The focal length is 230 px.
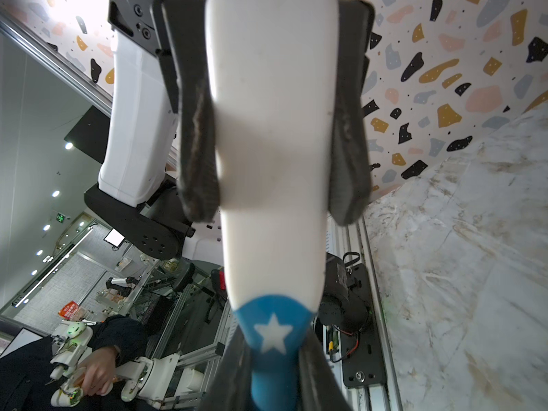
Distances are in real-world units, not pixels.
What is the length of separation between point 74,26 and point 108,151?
1.612 ft

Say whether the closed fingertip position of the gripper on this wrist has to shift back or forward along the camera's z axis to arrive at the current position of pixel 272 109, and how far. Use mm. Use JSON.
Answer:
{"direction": "back", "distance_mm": 40}

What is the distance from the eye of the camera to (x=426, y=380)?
30.6cm

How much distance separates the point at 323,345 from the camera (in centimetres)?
45.6

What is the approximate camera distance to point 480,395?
263mm

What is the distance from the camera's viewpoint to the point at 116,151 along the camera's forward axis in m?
0.236

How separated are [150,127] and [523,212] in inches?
19.62

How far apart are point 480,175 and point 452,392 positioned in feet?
1.081

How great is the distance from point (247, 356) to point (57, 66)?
0.764 metres

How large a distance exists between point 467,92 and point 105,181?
63.9cm

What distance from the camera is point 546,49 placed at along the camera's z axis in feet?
1.312

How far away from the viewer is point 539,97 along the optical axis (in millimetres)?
440

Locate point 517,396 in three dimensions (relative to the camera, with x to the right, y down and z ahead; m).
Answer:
(0.257, 0.188, 0.243)

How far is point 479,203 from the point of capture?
38.3 centimetres

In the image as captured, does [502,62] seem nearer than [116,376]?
Yes

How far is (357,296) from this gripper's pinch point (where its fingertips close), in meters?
0.368

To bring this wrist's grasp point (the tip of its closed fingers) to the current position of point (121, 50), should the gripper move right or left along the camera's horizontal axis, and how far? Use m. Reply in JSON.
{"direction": "left", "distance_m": 0.120}

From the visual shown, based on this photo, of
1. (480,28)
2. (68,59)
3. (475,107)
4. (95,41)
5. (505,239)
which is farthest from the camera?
(68,59)

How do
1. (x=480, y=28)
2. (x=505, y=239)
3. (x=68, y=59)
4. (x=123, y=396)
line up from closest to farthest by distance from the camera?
(x=505, y=239)
(x=480, y=28)
(x=68, y=59)
(x=123, y=396)

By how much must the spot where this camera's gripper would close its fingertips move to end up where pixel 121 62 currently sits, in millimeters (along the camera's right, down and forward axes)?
(-124, -157, 89)

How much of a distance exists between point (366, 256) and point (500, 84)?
15.86 inches

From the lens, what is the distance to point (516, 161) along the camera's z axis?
0.377m

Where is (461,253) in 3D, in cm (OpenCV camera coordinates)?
(29.5, 7.1, 36.0)

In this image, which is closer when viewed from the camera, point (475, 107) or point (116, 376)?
point (475, 107)

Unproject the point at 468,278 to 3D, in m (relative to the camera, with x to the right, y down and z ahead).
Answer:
(0.284, 0.100, 0.336)

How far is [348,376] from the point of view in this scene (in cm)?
37.4
